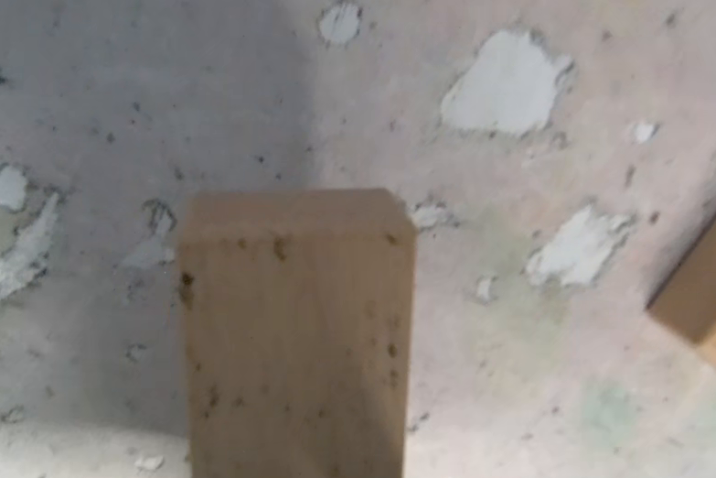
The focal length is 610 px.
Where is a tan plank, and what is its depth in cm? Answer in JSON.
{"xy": [294, 446], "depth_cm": 7.9}
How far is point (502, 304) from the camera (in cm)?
11.7
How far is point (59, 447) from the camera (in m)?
0.106
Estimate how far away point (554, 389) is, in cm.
12.6
